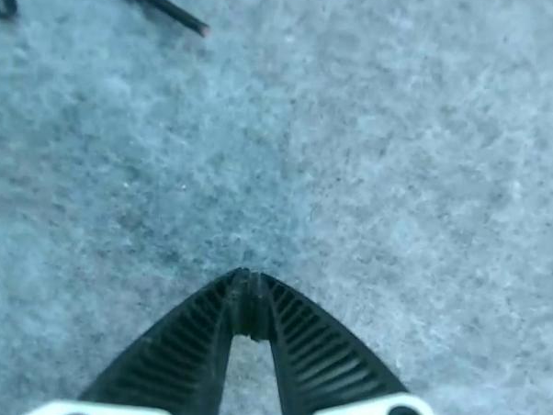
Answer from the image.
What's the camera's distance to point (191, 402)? 3.1in.
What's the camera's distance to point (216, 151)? 4.7in.
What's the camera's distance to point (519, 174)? 4.9in.
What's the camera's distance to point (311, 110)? 4.7in.
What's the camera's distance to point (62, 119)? 4.6in.
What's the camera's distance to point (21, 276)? 4.8in.
